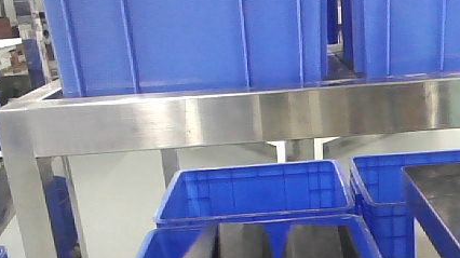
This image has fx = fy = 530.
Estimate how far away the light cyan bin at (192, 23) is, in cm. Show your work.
Actual size ≈ 31.9 cm
Edge pixels: (52, 34), (325, 13)
Apparent size = √((325 − 52)² + (34 − 13)²) = 274 px
Depth = focal length × actual size / apparent size = 530 × 31.9 / 274 = 61.7 cm
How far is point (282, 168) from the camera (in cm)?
141.5
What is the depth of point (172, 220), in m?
1.080
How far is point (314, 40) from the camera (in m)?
0.631
